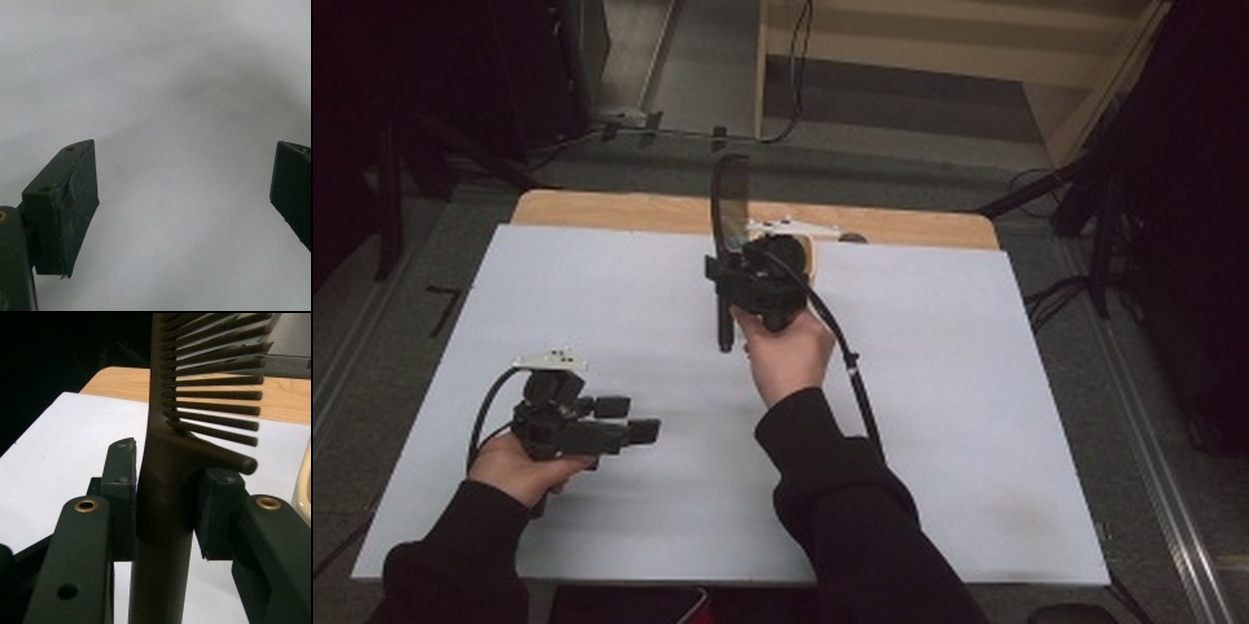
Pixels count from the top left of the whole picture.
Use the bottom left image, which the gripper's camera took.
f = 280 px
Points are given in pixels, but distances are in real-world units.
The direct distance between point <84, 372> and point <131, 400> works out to 39 inches.
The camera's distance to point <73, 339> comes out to 48 inches.
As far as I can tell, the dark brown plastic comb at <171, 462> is 4 inches from the camera.
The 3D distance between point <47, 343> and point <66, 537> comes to 49 inches.
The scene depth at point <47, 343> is 44 inches.
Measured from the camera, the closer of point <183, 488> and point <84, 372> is point <183, 488>.
